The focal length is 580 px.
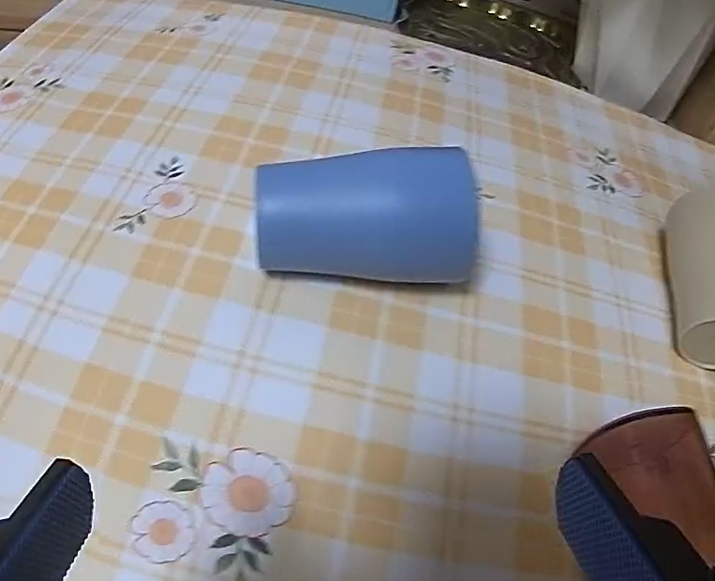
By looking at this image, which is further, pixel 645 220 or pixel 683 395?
pixel 645 220

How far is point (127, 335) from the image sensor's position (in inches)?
10.29

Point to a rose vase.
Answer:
[644,38]

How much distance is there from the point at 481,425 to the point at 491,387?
0.078 feet

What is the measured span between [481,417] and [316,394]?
81 mm

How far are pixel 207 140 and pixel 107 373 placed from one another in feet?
0.59

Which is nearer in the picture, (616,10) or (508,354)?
(508,354)

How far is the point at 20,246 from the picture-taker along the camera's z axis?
11.00 inches

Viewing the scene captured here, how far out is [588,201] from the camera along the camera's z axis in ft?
1.32

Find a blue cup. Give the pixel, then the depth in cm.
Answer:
(367, 216), 26.7 cm

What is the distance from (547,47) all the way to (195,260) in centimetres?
54.2

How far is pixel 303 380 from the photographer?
0.872 ft

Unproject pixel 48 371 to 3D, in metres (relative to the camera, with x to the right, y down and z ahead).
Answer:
(-0.143, 0.038, 0.239)

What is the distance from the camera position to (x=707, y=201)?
0.33 m

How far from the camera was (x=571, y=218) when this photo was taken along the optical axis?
1.262ft

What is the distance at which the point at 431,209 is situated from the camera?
0.27 metres

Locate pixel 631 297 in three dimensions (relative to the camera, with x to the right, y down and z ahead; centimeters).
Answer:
(17.9, 0.4, 34.7)

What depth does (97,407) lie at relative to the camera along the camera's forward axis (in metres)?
0.23

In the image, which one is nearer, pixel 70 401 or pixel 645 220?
pixel 70 401
